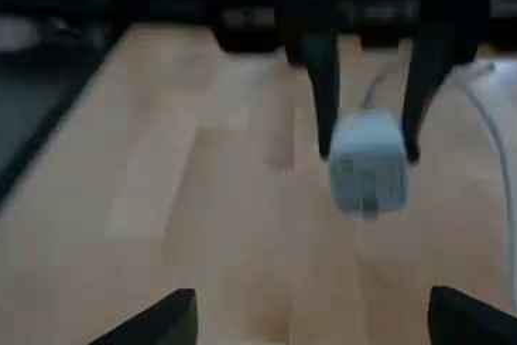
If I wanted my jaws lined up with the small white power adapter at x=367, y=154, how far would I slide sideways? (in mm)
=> 32 mm right.
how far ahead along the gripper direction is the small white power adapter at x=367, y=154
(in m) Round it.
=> Approx. 0.09 m.
